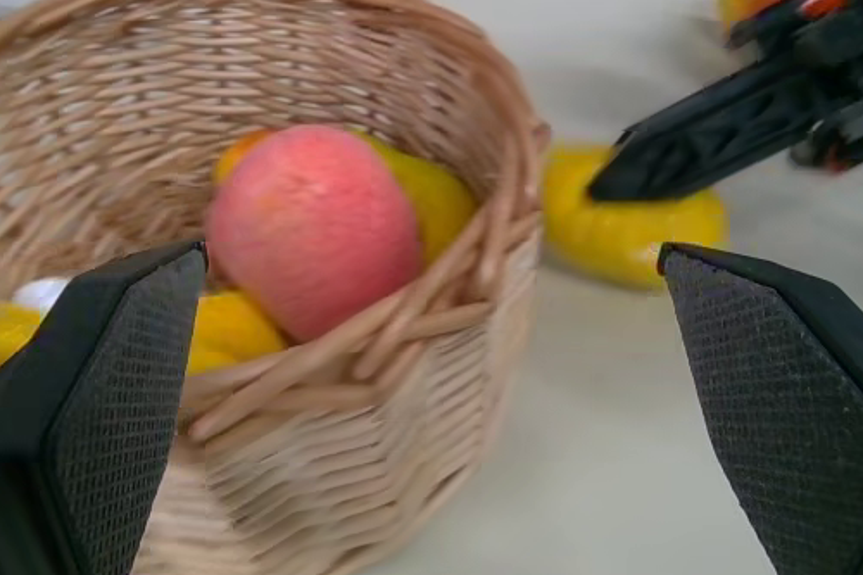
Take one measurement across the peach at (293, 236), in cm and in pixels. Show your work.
True span ≈ 5.7 cm
Endpoints: (229, 277), (390, 176)
Apparent span = √((390 - 229)² + (277 - 176)²) = 190 px
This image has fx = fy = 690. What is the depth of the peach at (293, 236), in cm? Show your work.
Distance = focal length × true span / apparent span = 690 × 5.7 / 190 = 20.7 cm
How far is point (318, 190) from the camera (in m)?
0.195
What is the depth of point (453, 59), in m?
0.230
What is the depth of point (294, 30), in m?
0.261
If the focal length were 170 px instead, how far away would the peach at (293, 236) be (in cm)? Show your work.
Distance = focal length × true span / apparent span = 170 × 5.7 / 190 = 5.1 cm
